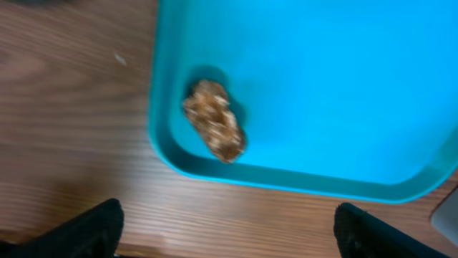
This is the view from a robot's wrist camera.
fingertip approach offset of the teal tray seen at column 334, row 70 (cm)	12.2
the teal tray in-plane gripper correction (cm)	8.7 right / 3.2 up
